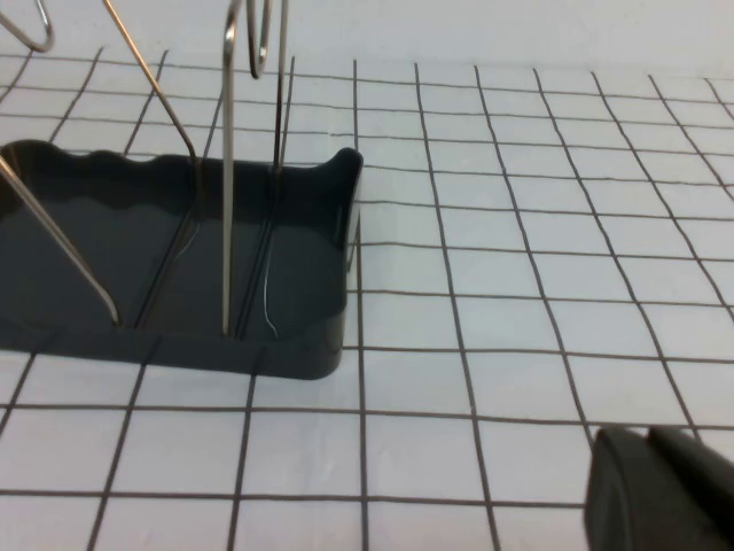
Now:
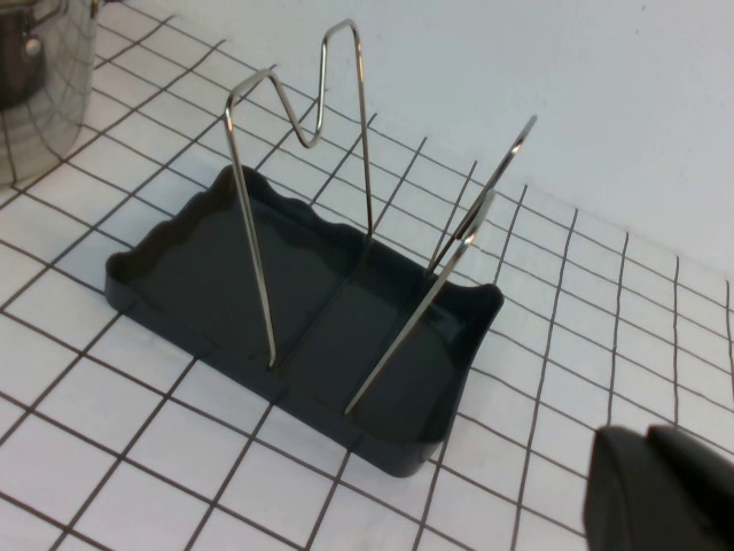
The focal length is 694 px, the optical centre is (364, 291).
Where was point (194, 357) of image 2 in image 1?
[31, 353]
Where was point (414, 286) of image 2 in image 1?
[266, 190]
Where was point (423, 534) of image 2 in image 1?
[367, 421]
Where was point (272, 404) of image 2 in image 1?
[144, 365]
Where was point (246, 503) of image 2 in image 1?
[145, 478]
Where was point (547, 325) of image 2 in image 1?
[427, 176]
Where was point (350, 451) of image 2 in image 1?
[254, 375]
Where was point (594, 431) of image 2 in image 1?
[514, 251]
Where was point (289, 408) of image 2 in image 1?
[166, 361]
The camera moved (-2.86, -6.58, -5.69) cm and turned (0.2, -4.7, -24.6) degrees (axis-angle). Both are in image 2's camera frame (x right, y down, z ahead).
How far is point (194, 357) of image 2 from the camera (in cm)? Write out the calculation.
In image 1: (31, 353)
Lens distortion: small
With the camera's turn undone = (31, 353) rotated by (-0.2, 4.7, 24.6) degrees = (101, 226)
Disparity in y = 226 - 357 = -131 px
Pixels from centre = 226 - 291 = -65 px
Depth = (focal length * move down - pixels from centre * move ahead) / disparity = (694 * (-6.58) - (-65) * (-5.69)) / (-131) = (-4566.52 - 369.85) / (-131) = -4936.37 / (-131) = 37.7 cm
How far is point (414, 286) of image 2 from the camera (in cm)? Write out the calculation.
In image 1: (266, 190)
Lens distortion: small
With the camera's turn undone = (266, 190) rotated by (-0.2, 4.7, 24.6) degrees = (372, 174)
Disparity in y = 174 - 286 = -112 px
Pixels from centre = 174 - 291 = -117 px
Depth = (focal length * move down - pixels from centre * move ahead) / disparity = (694 * (-6.58) - (-117) * (-5.69)) / (-112) = (-4566.52 - 665.73) / (-112) = -5232.25 / (-112) = 46.7 cm
